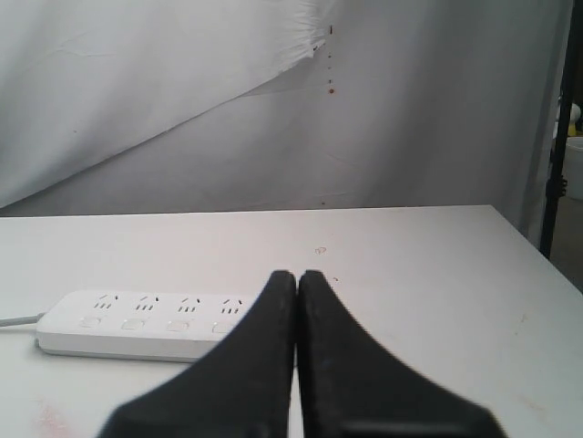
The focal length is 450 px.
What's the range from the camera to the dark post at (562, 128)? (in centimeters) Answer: 82.4 centimeters
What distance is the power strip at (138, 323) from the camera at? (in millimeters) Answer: 411 millimeters
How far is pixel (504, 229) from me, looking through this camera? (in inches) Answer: 24.6 inches
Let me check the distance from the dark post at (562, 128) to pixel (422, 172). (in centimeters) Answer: 25.9 centimeters
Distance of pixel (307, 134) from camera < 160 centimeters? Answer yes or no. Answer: Yes
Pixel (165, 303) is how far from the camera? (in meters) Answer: 0.440 meters
